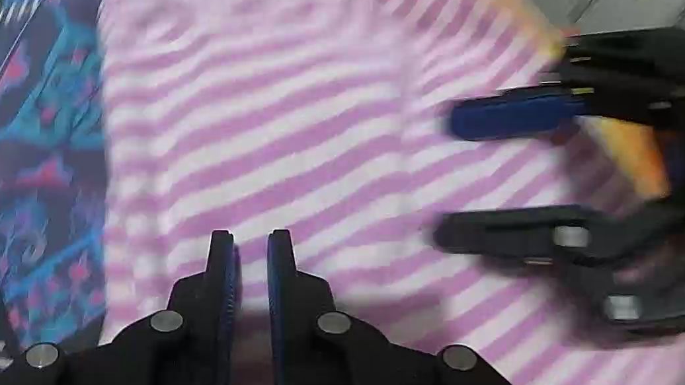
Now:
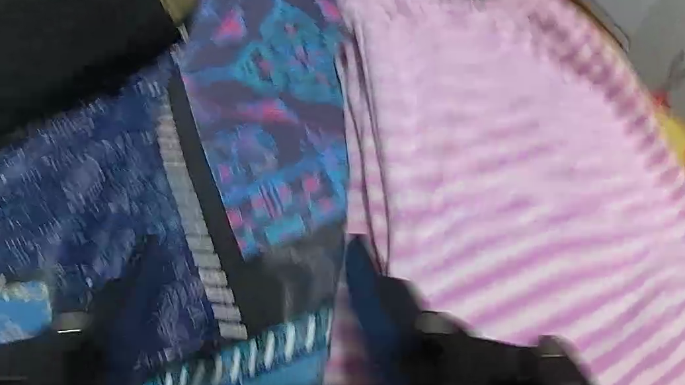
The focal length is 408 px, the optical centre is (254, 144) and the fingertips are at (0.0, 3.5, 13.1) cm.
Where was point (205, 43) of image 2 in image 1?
out of view
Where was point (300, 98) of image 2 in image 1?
[79, 149]
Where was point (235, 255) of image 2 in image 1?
[21, 358]
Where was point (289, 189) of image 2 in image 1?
[58, 282]
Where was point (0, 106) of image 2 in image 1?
out of view
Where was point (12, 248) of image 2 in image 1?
out of view
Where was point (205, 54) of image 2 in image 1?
out of view
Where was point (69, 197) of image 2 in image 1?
out of view
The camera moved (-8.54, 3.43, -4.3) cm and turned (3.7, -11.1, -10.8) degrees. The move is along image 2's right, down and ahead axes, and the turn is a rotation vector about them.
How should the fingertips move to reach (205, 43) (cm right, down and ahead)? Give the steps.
Same point in image 1: out of view, so can't triangulate
Depth ~ 30.1 cm
Right of the camera ~ -3.7 cm
Down from the camera ~ -7.7 cm
Offset = (right, down, depth) - fingertips = (-3.7, -7.7, 30.1) - (0.0, 3.5, 13.1) = (-3.7, -11.2, 17.0) cm
Would closing now pinch that exact spot? no
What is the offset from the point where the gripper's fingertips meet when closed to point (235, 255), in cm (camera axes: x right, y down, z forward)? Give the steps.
Same point in image 1: (21, 358)
Lens distortion: too large to triangulate
Depth ~ 20.4 cm
Right of the camera ~ -1.0 cm
Down from the camera ~ 5.7 cm
Offset = (right, down, depth) - fingertips = (-1.0, 5.7, 20.4) - (0.0, 3.5, 13.1) = (-1.0, 2.2, 7.3) cm
Would closing now pinch that exact spot? no
